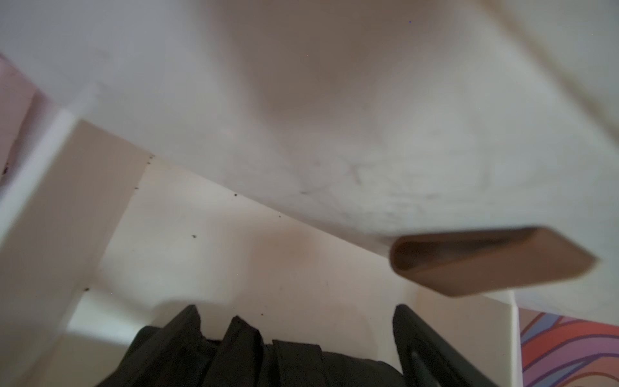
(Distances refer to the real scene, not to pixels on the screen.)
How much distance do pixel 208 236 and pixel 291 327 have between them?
0.08 m

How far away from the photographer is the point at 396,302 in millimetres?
178

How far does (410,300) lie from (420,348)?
126mm

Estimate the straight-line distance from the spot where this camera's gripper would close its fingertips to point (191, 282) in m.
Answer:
0.07

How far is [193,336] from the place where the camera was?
0.09m

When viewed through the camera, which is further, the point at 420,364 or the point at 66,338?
the point at 66,338

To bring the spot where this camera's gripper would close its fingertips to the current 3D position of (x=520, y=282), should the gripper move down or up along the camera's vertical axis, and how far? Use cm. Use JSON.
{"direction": "up", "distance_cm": 3.2}

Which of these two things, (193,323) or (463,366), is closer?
(463,366)

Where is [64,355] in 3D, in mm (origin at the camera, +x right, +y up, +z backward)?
(-112, -73, -104)

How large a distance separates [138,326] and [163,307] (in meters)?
0.01

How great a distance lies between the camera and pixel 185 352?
8.3 cm

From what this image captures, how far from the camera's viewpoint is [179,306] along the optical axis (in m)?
0.12

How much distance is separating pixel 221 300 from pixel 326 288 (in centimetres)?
7.2

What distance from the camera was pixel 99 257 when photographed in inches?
4.37

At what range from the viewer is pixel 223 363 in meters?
0.10

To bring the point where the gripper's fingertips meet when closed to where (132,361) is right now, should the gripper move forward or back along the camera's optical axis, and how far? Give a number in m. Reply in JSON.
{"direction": "back", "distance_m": 0.031}

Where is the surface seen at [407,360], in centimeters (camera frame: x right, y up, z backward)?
(4.3, -6.1, -8.5)

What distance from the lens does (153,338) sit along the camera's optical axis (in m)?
0.07

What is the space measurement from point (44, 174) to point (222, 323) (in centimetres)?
10.4

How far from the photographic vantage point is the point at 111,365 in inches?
4.26

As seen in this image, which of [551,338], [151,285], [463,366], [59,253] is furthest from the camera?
[551,338]

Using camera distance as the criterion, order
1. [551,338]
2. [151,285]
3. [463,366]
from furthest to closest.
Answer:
[551,338] → [151,285] → [463,366]

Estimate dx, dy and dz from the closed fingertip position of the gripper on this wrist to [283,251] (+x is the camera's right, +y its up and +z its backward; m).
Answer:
(-0.011, 0.013, -0.054)

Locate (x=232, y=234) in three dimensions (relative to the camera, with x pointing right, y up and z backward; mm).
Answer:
(-43, -25, -139)

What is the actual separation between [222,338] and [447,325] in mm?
159

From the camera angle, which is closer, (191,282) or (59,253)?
(59,253)

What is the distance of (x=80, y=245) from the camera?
0.312ft
